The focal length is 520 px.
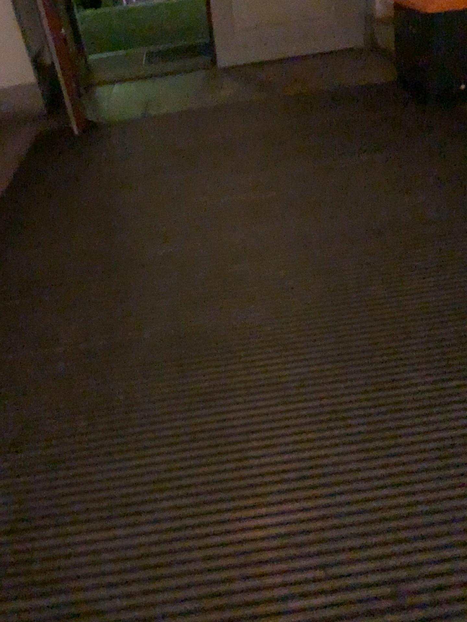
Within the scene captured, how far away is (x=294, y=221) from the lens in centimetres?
274

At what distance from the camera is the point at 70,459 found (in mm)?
1680

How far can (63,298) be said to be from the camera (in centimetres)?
241

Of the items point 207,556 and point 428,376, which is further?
point 428,376

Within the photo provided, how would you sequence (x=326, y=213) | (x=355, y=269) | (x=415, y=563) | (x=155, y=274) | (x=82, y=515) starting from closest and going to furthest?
1. (x=415, y=563)
2. (x=82, y=515)
3. (x=355, y=269)
4. (x=155, y=274)
5. (x=326, y=213)

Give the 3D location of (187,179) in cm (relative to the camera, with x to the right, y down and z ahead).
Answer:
(-29, -80, 335)

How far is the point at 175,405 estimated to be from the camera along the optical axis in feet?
5.94

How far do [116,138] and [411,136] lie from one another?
7.37 ft

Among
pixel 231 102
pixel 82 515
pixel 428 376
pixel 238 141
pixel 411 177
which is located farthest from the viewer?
pixel 231 102

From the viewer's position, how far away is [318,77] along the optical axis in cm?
480

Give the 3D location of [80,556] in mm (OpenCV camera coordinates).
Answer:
(-412, 683, 1411)

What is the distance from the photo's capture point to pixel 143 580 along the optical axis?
134 cm

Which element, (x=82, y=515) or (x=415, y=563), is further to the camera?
(x=82, y=515)

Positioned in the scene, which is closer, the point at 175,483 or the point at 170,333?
the point at 175,483

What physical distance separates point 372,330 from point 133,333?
3.13 feet

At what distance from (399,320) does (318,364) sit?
0.39 m

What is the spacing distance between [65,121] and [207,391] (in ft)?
12.3

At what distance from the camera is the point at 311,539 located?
1.38m

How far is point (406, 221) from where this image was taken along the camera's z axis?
262cm

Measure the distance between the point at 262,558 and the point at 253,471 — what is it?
0.87ft

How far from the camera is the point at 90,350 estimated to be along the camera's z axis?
210 cm

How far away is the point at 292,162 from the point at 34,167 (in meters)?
1.94

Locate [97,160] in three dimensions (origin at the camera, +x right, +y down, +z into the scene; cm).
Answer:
(-100, -106, 384)
